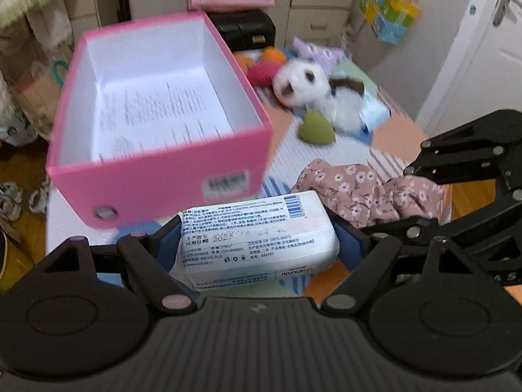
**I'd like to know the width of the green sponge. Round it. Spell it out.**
Five centimetres.

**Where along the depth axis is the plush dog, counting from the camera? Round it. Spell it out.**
Thirty-nine centimetres.

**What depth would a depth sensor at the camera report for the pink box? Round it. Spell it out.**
Thirty-eight centimetres.

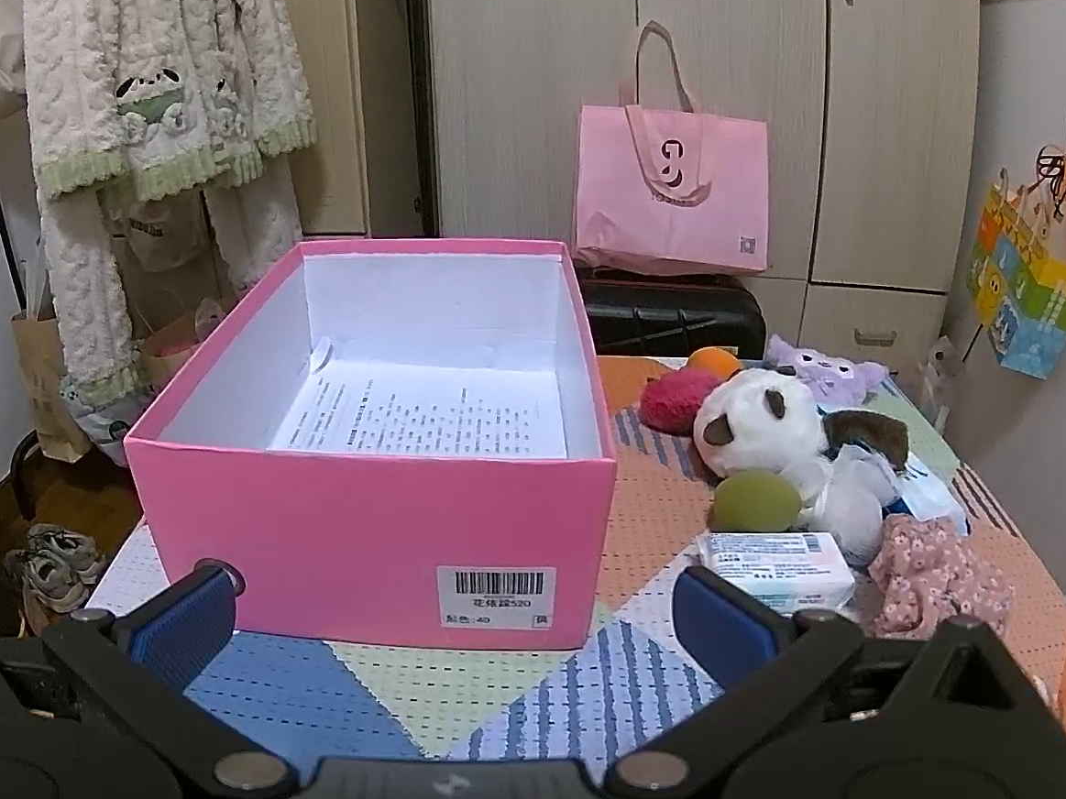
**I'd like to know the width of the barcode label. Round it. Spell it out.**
Five centimetres.

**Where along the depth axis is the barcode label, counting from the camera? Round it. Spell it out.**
Twenty-eight centimetres.

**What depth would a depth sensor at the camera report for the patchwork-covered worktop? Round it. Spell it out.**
Twenty-eight centimetres.

